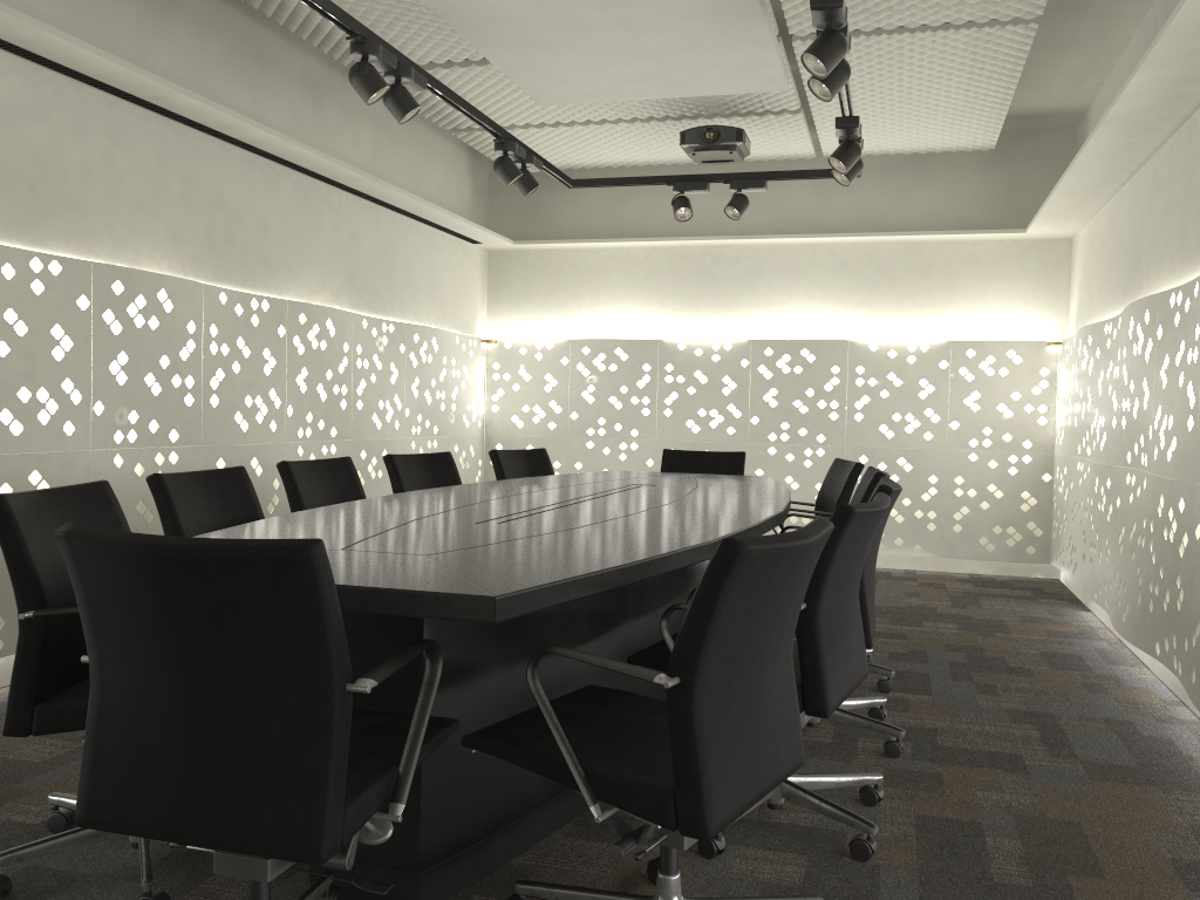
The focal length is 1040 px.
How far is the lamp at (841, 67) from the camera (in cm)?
308.2
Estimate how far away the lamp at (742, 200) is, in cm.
502.7
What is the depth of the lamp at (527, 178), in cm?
464.5
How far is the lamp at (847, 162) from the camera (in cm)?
421.7
